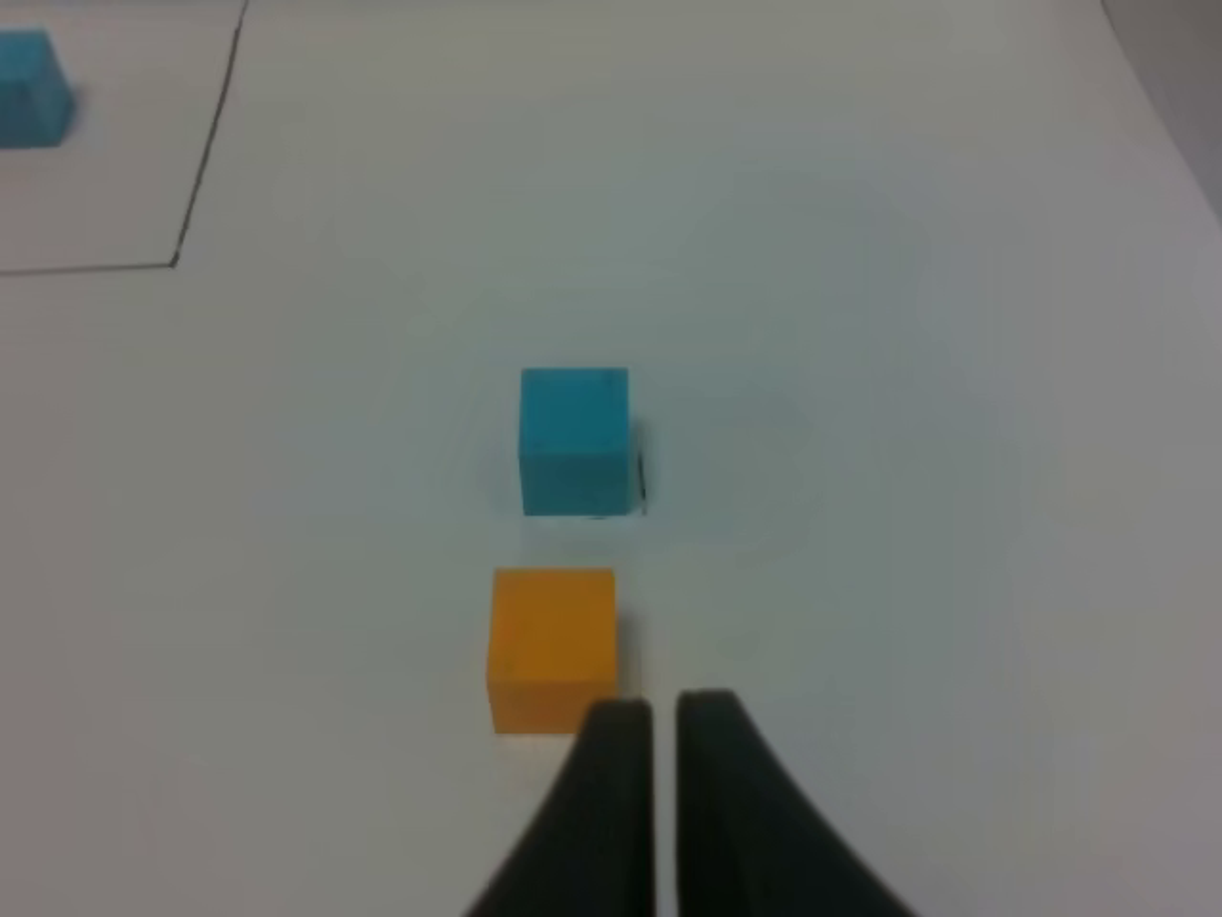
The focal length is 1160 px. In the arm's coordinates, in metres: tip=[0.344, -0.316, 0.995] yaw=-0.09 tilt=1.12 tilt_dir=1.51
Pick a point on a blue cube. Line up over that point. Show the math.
Blue cube: pixel (575, 440)
Where the gripper would land: below the picture
Offset right in the picture ≈ -0.017 m
Offset up in the picture ≈ 0.224 m
Picture right, in the arm's axes = (cos(yaw), sin(yaw)) = (cos(-0.09), sin(-0.09)) = (0.996, -0.090)
Picture up, in the arm's axes = (-sin(yaw), cos(yaw)) = (0.090, 0.996)
Move = offset right * picture right + offset up * picture up = -0.017 * (0.996, -0.090) + 0.224 * (0.090, 0.996) = (0.003, 0.225) m
Goal = tip + move = (0.344, -0.316) + (0.003, 0.225) = (0.347, -0.091) m
Length of the move = sqrt(0.003^2 + 0.225^2) = 0.225 m
Lined up already (within 0.02 m)? 0.225 >= 0.02, so no
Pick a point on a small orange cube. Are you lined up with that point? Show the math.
Small orange cube: pixel (554, 616)
Where the gripper would land: below the picture
Offset right in the picture ≈ -0.024 m
Offset up in the picture ≈ 0.152 m
Picture right, in the arm's axes = (cos(yaw), sin(yaw)) = (cos(-0.09), sin(-0.09)) = (0.996, -0.090)
Picture up, in the arm's axes = (-sin(yaw), cos(yaw)) = (0.090, 0.996)
Move = offset right * picture right + offset up * picture up = -0.024 * (0.996, -0.090) + 0.152 * (0.090, 0.996) = (-0.010, 0.154) m
Goal = tip + move = (0.344, -0.316) + (-0.010, 0.154) = (0.334, -0.162) m
Length of the move = sqrt((-0.010)^2 + 0.154^2) = 0.154 m
Lined up (within 0.02 m)? 0.154 >= 0.02, so no
